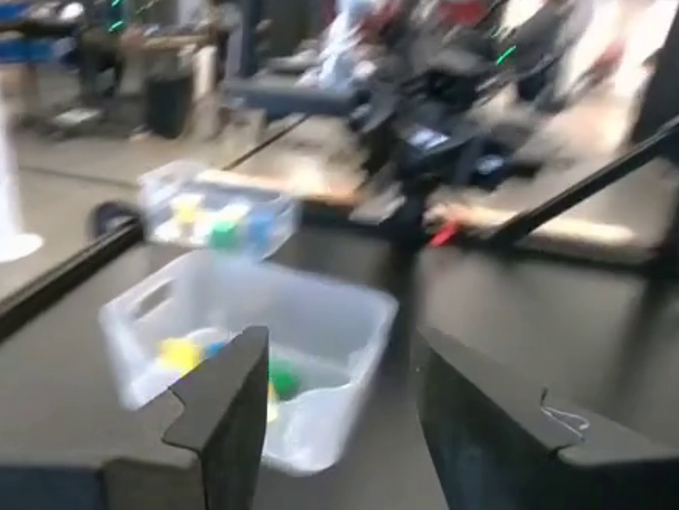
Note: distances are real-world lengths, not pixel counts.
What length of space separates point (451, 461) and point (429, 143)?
47.0 cm

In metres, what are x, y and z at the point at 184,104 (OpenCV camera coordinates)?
(-1.216, -1.168, 3.837)

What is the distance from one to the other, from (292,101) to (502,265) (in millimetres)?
646

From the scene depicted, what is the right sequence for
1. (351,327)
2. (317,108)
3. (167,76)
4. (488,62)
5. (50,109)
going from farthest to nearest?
1. (50,109)
2. (167,76)
3. (317,108)
4. (488,62)
5. (351,327)

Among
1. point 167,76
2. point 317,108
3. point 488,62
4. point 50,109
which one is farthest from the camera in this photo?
point 50,109

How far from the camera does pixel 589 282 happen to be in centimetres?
67.9

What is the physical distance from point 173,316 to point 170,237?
0.256 meters

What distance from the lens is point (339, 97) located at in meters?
1.104

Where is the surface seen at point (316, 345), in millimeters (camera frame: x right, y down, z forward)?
(-22, 81, 447)

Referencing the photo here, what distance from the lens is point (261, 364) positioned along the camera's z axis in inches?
3.46

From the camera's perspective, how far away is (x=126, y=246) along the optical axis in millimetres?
645

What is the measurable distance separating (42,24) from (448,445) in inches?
189.12

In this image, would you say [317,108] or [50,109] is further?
[50,109]

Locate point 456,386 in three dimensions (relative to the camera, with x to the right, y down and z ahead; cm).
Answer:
(1.9, 2.2, 8.4)

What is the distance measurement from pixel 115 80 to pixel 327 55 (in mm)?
3953

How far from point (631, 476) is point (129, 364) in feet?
1.248

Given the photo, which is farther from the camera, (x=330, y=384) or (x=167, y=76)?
(x=167, y=76)

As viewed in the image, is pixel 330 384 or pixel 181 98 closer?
pixel 330 384

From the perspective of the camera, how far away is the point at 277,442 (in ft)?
1.114

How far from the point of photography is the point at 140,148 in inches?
150.40

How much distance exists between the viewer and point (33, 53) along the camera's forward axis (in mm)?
4067

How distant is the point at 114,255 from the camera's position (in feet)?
2.029

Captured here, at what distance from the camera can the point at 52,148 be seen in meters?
3.628
